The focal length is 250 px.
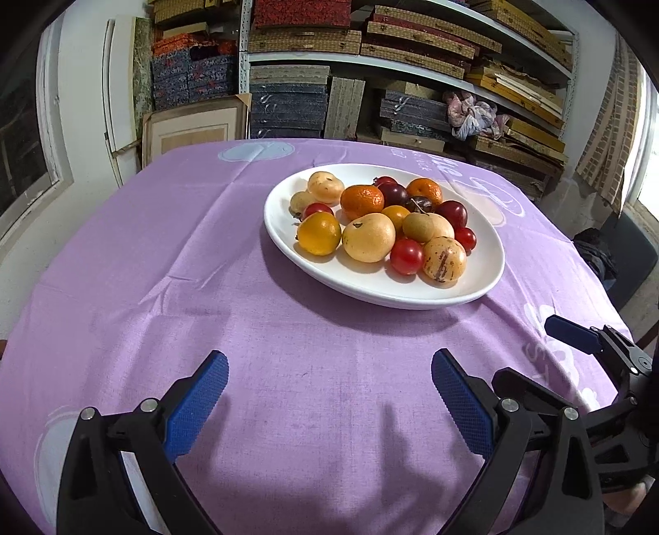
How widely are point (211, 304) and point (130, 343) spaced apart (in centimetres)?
8.1

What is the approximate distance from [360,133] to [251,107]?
596 millimetres

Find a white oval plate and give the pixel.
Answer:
(370, 290)

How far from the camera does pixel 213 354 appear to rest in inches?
4.08

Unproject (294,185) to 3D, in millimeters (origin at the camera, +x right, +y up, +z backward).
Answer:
(-43, 111, -283)

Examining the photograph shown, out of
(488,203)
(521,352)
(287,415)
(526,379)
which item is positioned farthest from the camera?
(488,203)

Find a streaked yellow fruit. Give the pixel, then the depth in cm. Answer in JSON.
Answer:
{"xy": [445, 259], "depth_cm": 19.7}

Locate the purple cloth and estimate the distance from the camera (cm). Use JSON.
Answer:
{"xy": [164, 246], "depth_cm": 23.6}

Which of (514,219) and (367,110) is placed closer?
(514,219)

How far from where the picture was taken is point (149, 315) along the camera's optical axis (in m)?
0.175

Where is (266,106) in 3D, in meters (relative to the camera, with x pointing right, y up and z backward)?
(-0.322, 0.879, -1.033)

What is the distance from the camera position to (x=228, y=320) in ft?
0.598

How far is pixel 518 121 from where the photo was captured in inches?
34.84

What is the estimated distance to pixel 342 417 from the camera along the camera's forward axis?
140 millimetres

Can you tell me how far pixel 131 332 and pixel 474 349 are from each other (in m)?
0.284

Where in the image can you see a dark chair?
(626, 255)

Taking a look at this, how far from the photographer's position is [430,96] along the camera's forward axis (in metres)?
1.020

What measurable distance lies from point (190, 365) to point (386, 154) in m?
0.544

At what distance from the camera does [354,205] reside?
0.818 feet

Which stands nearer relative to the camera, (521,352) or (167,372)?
(167,372)

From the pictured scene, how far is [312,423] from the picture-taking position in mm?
136
